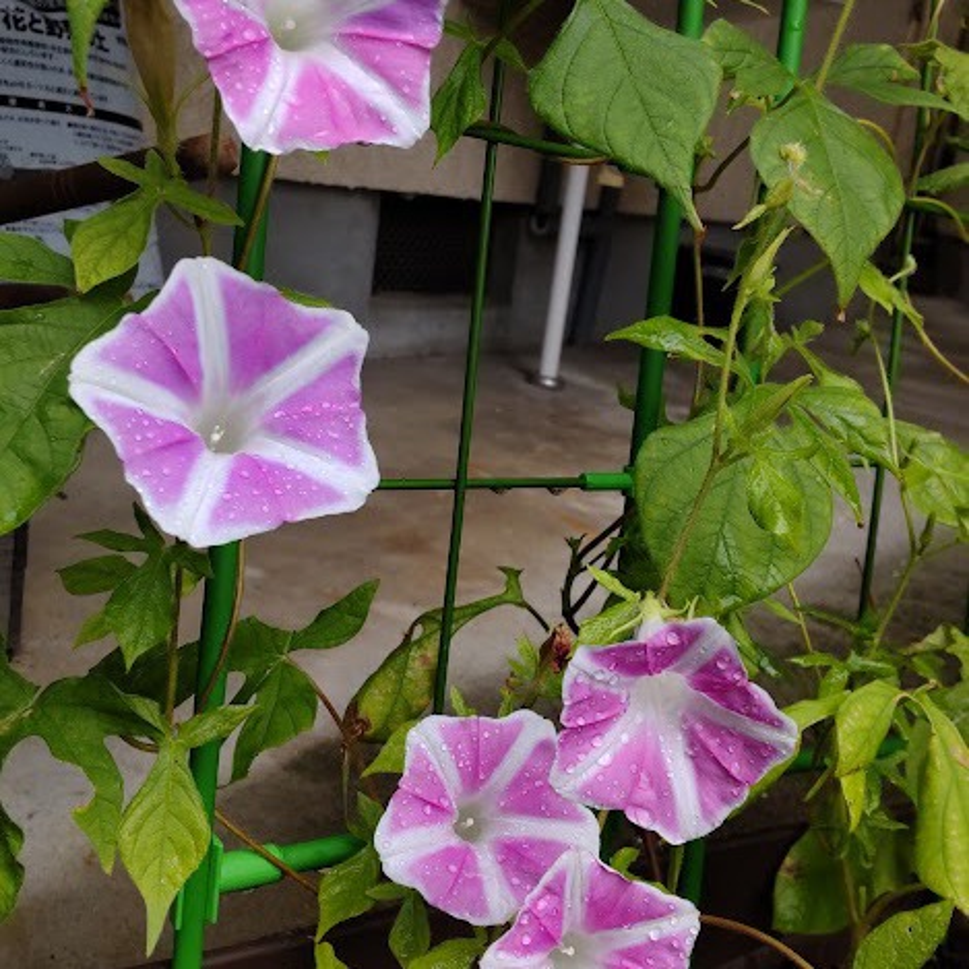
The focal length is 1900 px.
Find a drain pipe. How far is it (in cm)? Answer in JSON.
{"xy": [563, 277], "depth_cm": 269.6}
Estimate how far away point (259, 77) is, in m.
0.570
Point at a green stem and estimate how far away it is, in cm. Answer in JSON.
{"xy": [174, 649], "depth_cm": 68.7}
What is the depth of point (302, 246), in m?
2.562
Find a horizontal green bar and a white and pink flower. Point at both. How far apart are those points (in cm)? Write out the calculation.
Horizontal green bar: pixel (515, 482), depth ≈ 78.4 cm
White and pink flower: pixel (232, 405), depth ≈ 61.0 cm
Offset in the image plane ≈ 9.7 cm
Depth offset = 78.4 - 61.0 = 17.4 cm
Total distance = sqrt(offset in the image plane^2 + depth offset^2) = sqrt(9.7^2 + 17.4^2) = 19.9 cm
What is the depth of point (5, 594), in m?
1.266
